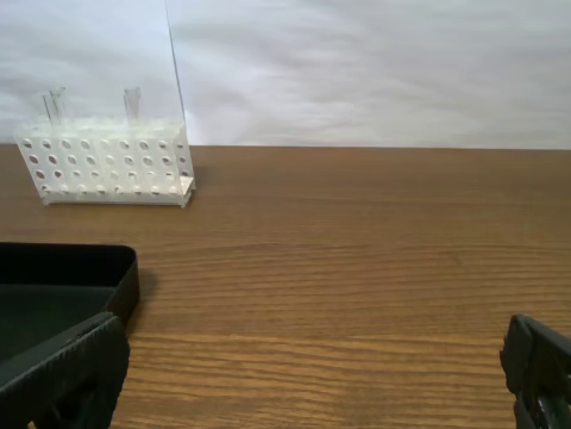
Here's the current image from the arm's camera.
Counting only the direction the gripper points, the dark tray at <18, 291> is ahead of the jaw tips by 7.7 inches.
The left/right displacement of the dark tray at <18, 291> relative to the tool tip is 10.5 inches left.
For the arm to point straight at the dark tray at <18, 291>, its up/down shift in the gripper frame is 5.8 inches down.
